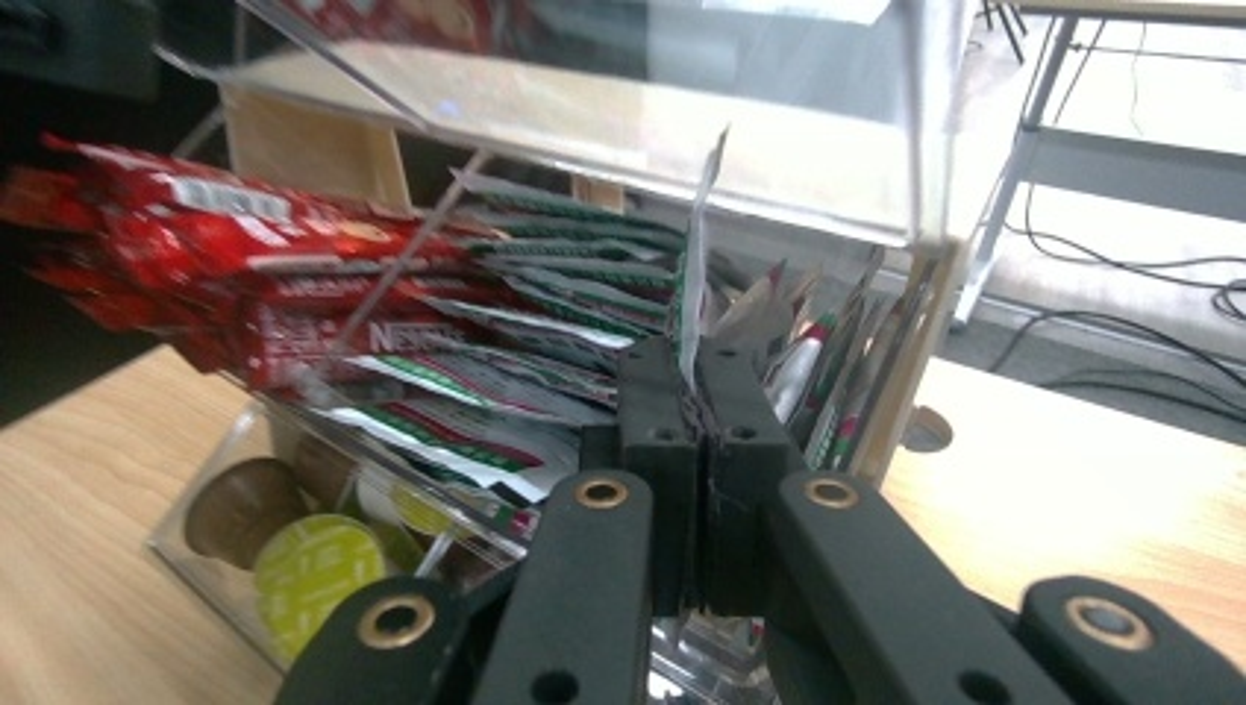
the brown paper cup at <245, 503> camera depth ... 29 cm
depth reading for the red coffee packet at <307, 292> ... 16 cm
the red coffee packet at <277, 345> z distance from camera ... 16 cm
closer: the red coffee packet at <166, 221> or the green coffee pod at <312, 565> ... the red coffee packet
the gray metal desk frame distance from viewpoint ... 151 cm
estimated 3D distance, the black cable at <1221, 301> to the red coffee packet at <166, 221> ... 223 cm
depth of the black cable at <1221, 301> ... 164 cm
